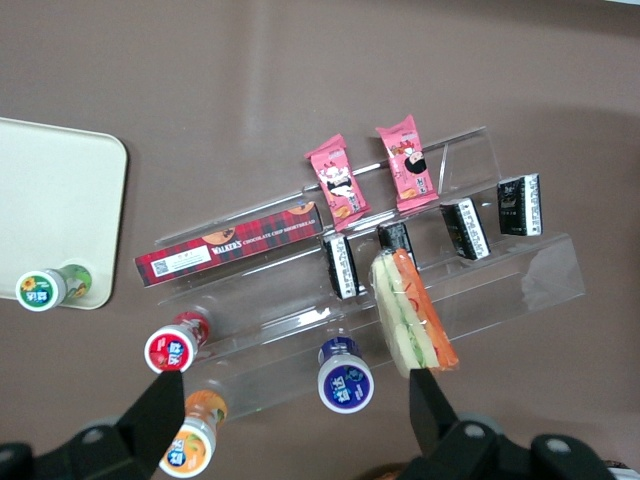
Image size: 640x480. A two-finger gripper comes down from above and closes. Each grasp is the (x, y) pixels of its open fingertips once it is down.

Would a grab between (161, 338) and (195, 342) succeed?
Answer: No

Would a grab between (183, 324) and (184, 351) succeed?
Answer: No

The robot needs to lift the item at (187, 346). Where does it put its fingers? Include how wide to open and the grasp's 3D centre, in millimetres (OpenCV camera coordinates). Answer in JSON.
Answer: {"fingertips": [[157, 319], [203, 366]], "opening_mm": 78, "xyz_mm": [-172, 123, 460]}

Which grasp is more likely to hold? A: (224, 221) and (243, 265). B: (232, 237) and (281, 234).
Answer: A

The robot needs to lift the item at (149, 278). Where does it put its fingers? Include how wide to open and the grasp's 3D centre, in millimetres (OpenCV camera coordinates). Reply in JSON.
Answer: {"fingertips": [[227, 221], [241, 265]], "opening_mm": 61, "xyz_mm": [-120, 4, 513]}

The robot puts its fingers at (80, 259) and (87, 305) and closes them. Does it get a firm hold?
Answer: No

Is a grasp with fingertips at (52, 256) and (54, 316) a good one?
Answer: Yes

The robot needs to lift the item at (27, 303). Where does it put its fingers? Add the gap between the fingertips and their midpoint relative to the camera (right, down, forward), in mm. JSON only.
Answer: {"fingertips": [[44, 261], [61, 312]], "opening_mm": 74, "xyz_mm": [-377, 65, 531]}

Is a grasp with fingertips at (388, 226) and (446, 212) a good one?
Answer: No

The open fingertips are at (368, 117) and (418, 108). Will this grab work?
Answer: No

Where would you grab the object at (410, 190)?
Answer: [[375, 177], [432, 163]]

